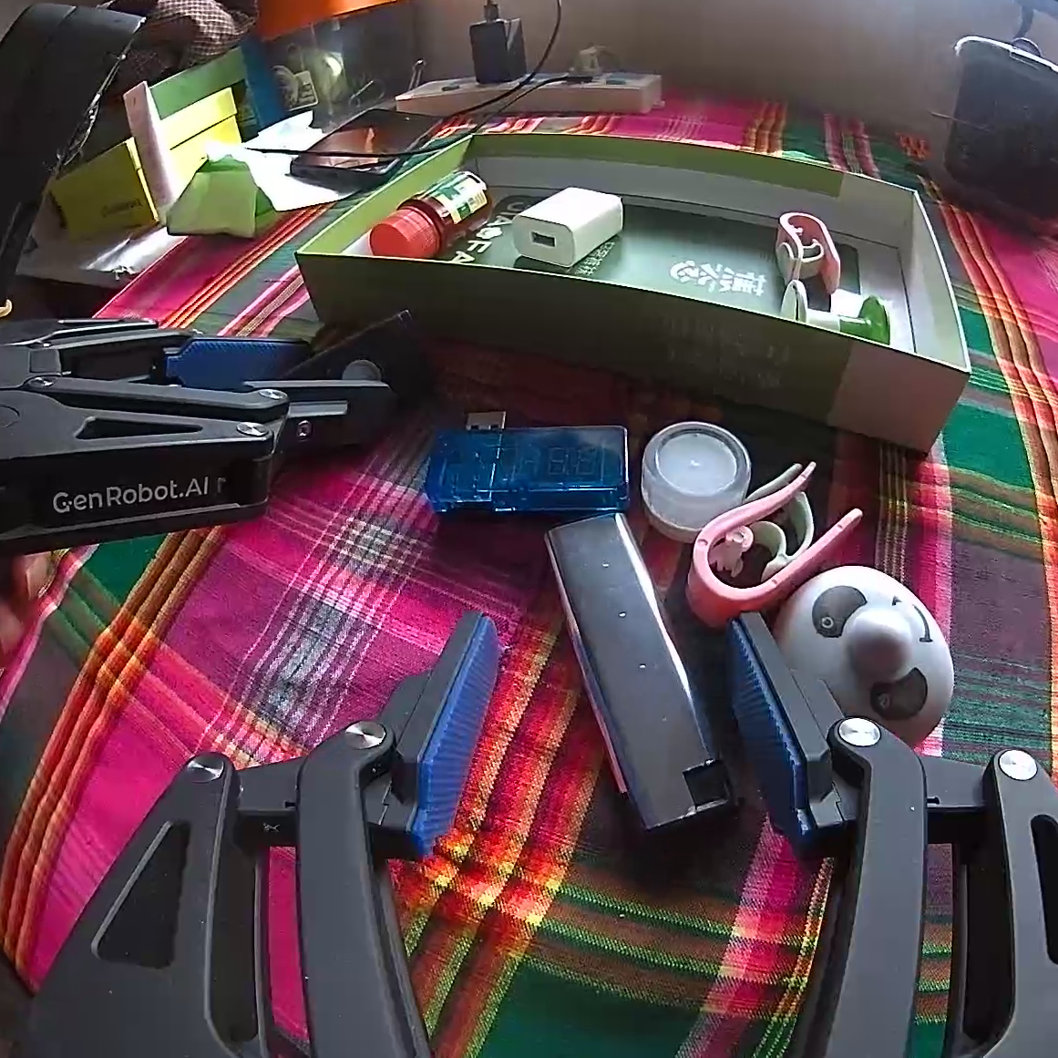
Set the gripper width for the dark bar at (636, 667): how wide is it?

2.1 centimetres

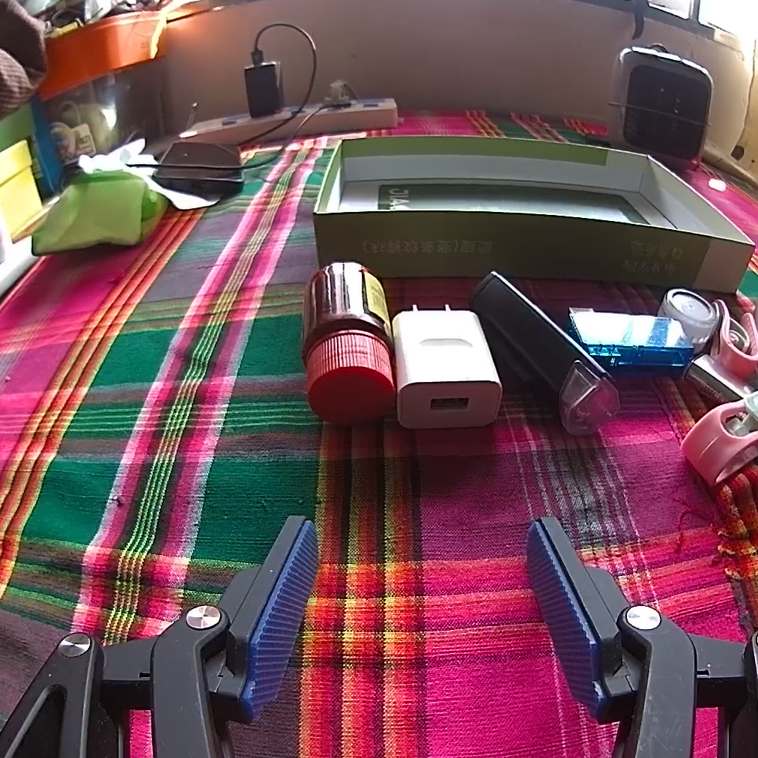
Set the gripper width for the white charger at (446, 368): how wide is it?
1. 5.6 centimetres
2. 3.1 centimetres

2.

